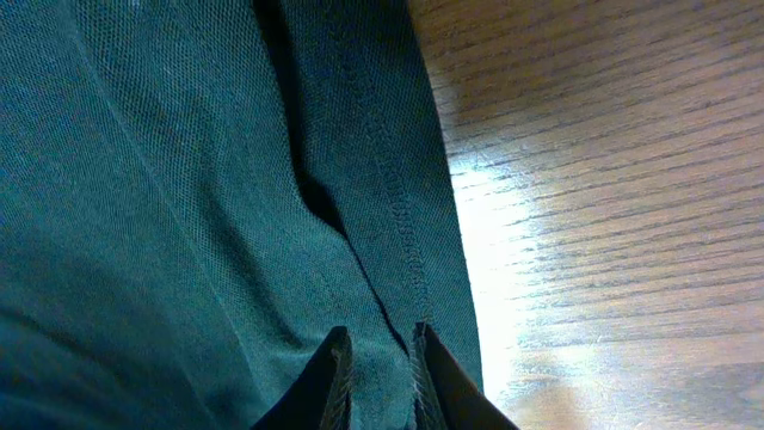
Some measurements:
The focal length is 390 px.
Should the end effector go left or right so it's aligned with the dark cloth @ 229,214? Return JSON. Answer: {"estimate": "left"}
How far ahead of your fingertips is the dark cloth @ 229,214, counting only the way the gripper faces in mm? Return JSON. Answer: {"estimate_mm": 40}
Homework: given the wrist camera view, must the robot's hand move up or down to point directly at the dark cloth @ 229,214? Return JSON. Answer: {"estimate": "up"}
